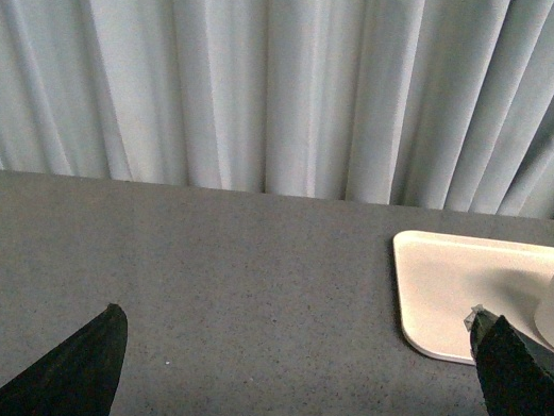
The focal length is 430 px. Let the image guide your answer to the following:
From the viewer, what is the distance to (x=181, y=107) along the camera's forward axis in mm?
672

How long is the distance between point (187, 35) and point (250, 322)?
1.307 feet

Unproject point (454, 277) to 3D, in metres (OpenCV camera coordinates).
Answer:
(0.216, 0.085, 0.522)

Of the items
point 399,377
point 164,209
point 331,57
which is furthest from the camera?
point 164,209

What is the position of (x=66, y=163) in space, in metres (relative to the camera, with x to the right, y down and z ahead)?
(-0.373, -0.079, 0.736)

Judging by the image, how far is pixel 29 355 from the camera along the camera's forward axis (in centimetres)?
37.9

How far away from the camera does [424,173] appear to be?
26.50 inches

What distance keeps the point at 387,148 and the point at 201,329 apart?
0.39 meters

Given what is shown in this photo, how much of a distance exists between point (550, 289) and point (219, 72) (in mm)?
487

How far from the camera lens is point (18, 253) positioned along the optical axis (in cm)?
52.8

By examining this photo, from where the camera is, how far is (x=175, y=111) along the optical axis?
68.0 centimetres

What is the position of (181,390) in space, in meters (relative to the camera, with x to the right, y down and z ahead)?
(-0.083, 0.158, 0.354)

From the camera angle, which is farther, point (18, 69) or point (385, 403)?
point (18, 69)

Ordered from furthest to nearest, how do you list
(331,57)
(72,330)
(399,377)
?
(331,57) > (72,330) > (399,377)

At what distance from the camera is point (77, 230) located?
0.59 m

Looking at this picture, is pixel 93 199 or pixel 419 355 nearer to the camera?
pixel 419 355

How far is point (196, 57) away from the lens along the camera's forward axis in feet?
1.97

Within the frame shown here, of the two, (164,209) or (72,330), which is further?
(164,209)

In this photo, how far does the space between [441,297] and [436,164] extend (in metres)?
0.24

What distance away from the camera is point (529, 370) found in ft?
0.26

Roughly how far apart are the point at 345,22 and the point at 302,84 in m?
0.10

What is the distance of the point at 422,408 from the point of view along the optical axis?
35.3 cm

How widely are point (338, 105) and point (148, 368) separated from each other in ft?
1.50
